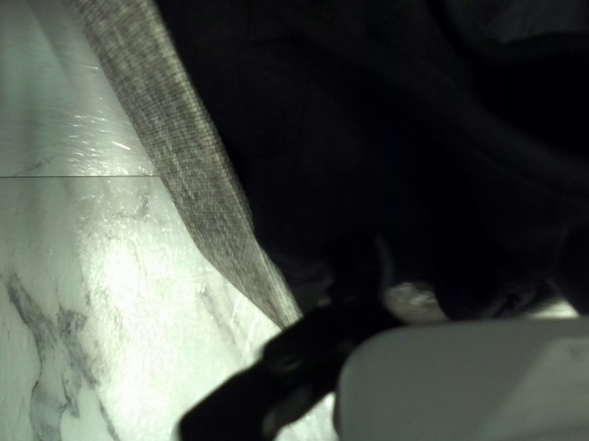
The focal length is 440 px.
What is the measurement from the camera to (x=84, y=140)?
0.250 metres

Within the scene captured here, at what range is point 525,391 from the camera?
0.213 feet

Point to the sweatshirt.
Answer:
(378, 147)

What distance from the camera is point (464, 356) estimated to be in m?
0.071

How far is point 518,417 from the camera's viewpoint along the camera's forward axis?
0.201 feet

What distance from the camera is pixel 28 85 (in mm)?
241

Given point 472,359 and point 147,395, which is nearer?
point 472,359

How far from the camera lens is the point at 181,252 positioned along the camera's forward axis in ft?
0.885

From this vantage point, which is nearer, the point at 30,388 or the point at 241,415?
the point at 241,415

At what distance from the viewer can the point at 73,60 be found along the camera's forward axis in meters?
0.244

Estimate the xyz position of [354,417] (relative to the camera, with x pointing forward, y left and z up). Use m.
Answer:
(0.065, -0.009, -0.029)

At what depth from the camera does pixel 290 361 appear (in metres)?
0.094

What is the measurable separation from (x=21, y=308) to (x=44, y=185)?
0.246 feet

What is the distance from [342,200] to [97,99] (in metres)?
0.183

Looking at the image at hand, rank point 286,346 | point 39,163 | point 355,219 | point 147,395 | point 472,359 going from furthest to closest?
point 147,395 > point 39,163 > point 355,219 > point 286,346 > point 472,359

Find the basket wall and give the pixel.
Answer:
[173, 123]

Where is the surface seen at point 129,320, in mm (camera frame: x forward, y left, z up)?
(269, 102, -62)

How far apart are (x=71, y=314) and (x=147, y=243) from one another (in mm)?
63

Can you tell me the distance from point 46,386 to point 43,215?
0.348 feet
